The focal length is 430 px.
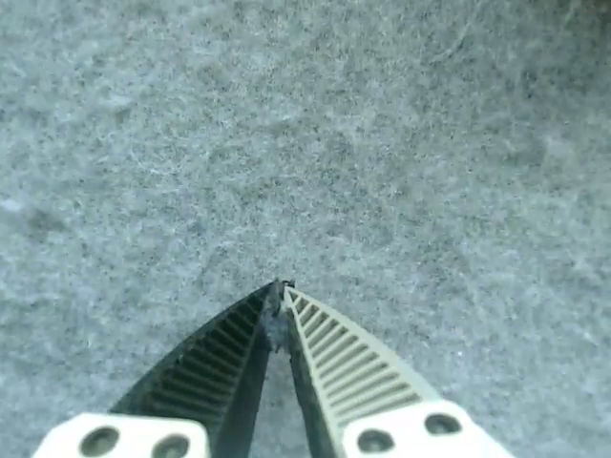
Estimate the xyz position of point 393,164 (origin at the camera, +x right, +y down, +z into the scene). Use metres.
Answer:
(0.028, -0.020, 0.137)

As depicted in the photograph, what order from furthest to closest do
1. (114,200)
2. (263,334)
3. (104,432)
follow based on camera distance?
(114,200)
(263,334)
(104,432)

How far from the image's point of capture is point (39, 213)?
0.131 metres

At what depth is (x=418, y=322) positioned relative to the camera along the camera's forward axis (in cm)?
13.3

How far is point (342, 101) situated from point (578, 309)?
9.8 cm

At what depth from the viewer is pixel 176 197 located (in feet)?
0.439

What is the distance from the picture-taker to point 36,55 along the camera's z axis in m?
0.136

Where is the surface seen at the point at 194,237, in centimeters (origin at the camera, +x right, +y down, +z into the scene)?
(-3.4, 0.2, 13.3)

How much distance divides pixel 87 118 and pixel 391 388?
0.387ft

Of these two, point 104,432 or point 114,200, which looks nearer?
point 104,432

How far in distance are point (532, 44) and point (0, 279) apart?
0.182 meters

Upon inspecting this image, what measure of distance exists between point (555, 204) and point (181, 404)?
122 millimetres

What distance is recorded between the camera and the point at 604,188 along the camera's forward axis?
13.7 centimetres

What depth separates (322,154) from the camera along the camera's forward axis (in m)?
0.136

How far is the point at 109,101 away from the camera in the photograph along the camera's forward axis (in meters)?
0.135

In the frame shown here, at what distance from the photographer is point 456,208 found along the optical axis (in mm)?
136

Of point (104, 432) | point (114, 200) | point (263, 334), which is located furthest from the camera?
point (114, 200)

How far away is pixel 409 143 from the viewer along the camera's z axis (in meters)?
0.137

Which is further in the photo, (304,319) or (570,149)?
(570,149)

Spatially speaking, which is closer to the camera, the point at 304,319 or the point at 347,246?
the point at 304,319

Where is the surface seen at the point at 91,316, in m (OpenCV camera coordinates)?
(-0.065, 0.026, 0.131)

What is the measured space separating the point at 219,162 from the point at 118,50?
0.158 ft
